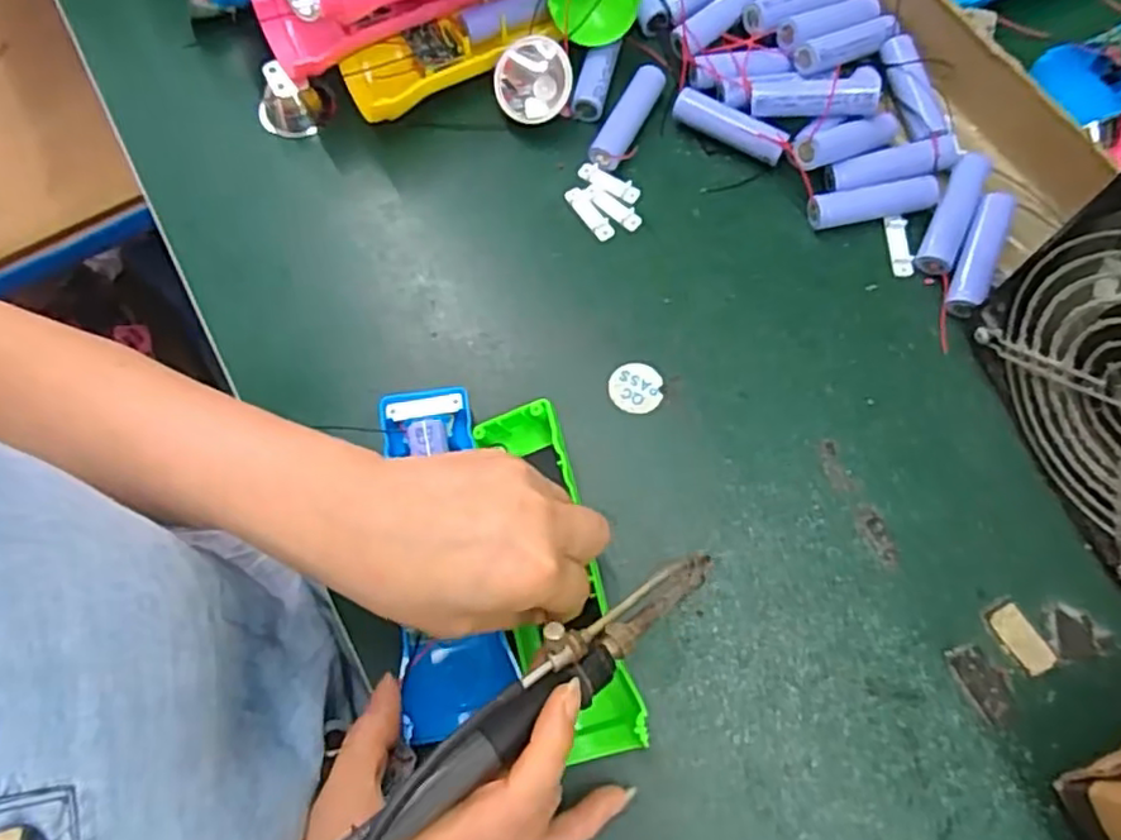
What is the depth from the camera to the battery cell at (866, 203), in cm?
40.2
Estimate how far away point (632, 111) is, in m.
0.417
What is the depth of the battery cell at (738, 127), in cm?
41.9
